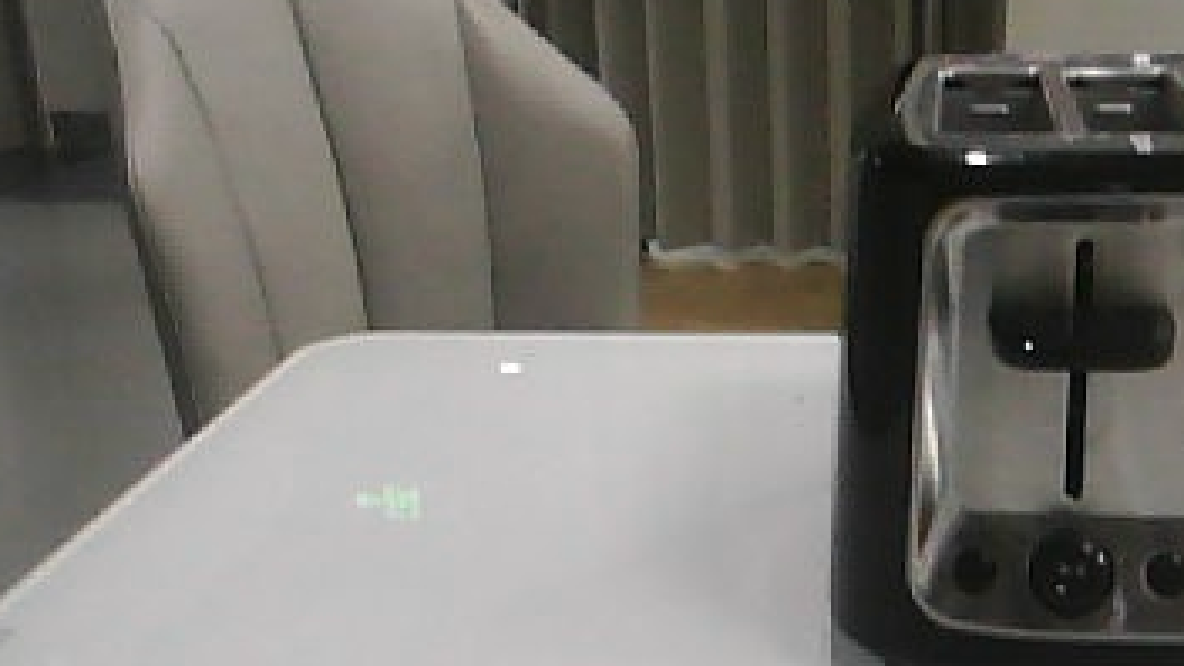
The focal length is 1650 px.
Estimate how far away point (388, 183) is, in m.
1.546
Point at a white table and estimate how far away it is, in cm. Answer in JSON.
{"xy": [395, 664], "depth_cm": 56.4}
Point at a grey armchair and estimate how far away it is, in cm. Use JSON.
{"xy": [354, 153], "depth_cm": 152.6}
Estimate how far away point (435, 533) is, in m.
0.670
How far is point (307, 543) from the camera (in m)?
0.663
